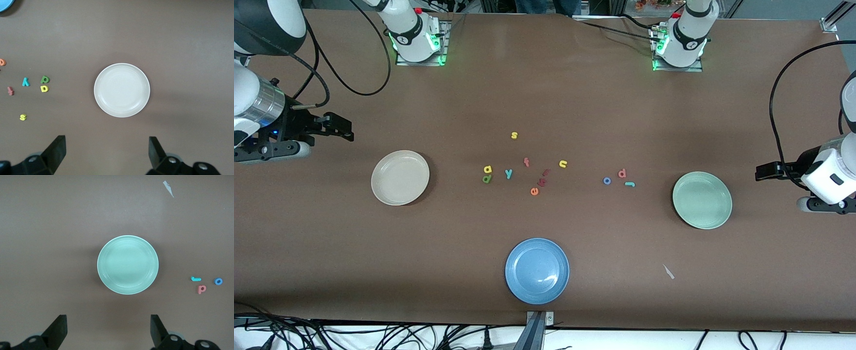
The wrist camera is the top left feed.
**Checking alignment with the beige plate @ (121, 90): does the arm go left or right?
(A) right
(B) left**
A

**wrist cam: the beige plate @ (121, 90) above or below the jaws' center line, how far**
1.0 cm up

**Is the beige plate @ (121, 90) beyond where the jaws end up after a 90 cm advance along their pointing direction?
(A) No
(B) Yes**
A

